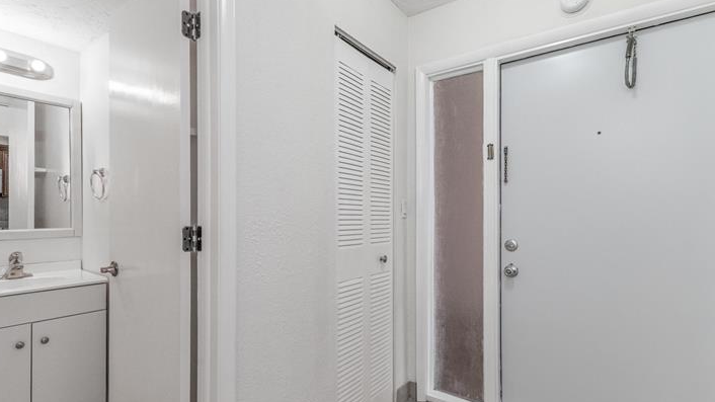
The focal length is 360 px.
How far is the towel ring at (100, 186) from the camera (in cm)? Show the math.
Edges: (97, 168), (100, 200)
Real span ≈ 17.4 cm
Span in the image = sqrt((100 - 97)^2 + (200 - 168)^2) = 32 px
Depth = focal length * real span / span in the image = 360 * 17.4 / 32 = 195.7 cm
